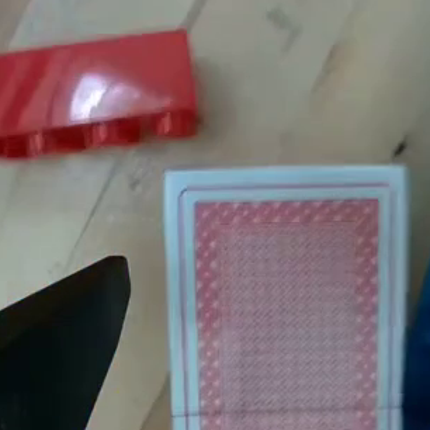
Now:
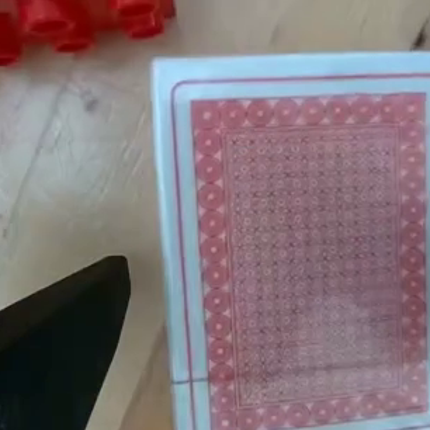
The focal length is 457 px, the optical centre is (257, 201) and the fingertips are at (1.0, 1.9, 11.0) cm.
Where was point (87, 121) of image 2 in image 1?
[130, 195]
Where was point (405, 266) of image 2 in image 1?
[360, 333]
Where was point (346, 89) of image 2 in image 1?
[314, 195]
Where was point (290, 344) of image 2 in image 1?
[265, 391]
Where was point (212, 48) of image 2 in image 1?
[234, 145]
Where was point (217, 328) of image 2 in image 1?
[208, 375]
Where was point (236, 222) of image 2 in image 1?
[226, 295]
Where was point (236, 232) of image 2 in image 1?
[225, 302]
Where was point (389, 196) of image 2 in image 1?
[348, 278]
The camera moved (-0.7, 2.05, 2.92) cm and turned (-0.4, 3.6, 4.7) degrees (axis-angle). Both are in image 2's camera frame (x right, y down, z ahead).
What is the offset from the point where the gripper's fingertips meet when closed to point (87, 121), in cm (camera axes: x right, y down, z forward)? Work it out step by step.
In image 1: (130, 195)
Lens distortion: small
With the camera's turn undone = (130, 195) rotated by (0.4, -3.6, -4.7) degrees = (98, 203)
Shift in y = 203 - 121 = 82 px
Pixels from centre = 203 - 201 = 2 px
Depth = (focal length * move down - pixels from centre * move ahead) / shift = (457 * 2.05 - 2 * 2.92) / 82 = (936.85 - 5.84) / 82 = 931.01 / 82 = 11.4 cm
Right of the camera = (x - centre x) * depth / focal length = (87 - 257) * 11.4 / 457 = -4.2 cm
Down from the camera = (y - centre y) * depth / focal length = (121 - 201) * 11.4 / 457 = -2.0 cm
From the fingertips = (right, down, depth) - fingertips = (-4.2, -2.0, 11.4) - (1.0, 1.9, 11.0) = (-5.2, -3.9, 0.4) cm
Between the fingers? no
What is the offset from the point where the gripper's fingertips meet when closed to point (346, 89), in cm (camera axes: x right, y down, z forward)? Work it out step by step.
In image 1: (314, 195)
Lens distortion: small
With the camera's turn undone = (314, 195) rotated by (0.4, -3.6, -4.7) degrees = (284, 188)
Shift in y = 188 - 89 = 99 px
Pixels from centre = 188 - 201 = -13 px
Depth = (focal length * move down - pixels from centre * move ahead) / shift = (457 * 2.05 - (-13) * 2.92) / 99 = (936.85 - (-37.96)) / 99 = 974.81 / 99 = 9.8 cm
Right of the camera = (x - centre x) * depth / focal length = (346 - 257) * 9.8 / 457 = 1.9 cm
Down from the camera = (y - centre y) * depth / focal length = (89 - 201) * 9.8 / 457 = -2.4 cm
From the fingertips = (right, down, depth) - fingertips = (1.9, -2.4, 9.8) - (1.0, 1.9, 11.0) = (0.9, -4.3, -1.2) cm
Between the fingers? no
